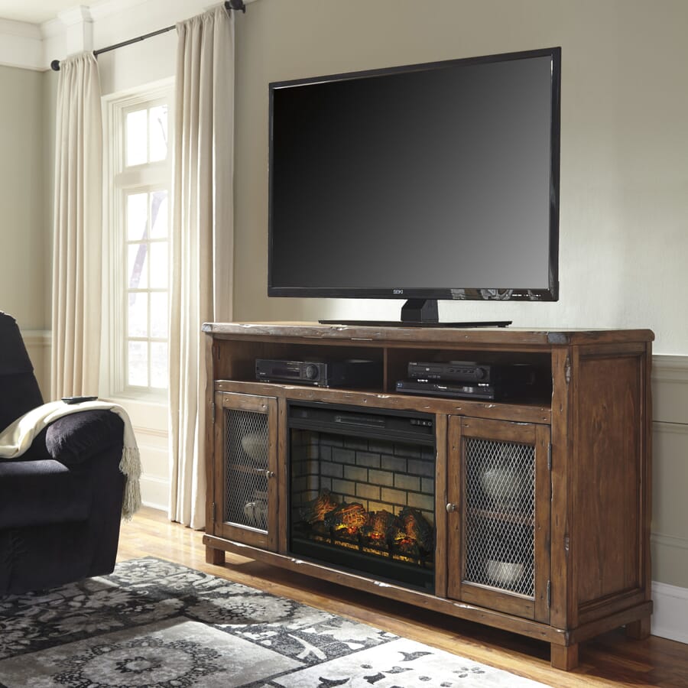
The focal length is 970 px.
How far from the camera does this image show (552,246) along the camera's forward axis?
9.43 ft

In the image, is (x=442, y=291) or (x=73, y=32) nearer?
(x=442, y=291)

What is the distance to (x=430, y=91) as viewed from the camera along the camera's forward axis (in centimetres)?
314

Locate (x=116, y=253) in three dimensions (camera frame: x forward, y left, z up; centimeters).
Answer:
(532, 125, 50)

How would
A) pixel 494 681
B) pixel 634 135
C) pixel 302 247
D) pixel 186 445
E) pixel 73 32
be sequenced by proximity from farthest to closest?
pixel 73 32
pixel 186 445
pixel 302 247
pixel 634 135
pixel 494 681

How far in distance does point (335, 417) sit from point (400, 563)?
0.53m

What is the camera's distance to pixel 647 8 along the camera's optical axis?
9.73 ft

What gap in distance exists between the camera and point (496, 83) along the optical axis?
117 inches

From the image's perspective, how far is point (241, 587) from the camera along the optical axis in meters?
3.41

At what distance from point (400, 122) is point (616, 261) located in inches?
33.4

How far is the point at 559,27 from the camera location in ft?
10.5

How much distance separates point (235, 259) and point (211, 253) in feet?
0.43

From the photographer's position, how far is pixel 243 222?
14.4 ft

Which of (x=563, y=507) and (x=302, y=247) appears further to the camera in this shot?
(x=302, y=247)

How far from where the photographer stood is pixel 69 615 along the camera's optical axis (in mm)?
3062

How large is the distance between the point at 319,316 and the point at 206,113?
42.7 inches

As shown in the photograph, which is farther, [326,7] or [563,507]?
[326,7]

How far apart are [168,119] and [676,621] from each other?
11.1 ft

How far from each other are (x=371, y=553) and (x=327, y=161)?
1.38 m

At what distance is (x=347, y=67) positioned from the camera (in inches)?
154

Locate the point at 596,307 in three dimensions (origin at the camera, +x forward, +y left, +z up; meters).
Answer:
(3.12, -0.82, 0.12)

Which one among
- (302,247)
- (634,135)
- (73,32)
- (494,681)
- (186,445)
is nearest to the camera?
(494,681)

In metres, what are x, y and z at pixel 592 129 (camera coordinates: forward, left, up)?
(3.12, -0.80, 0.69)
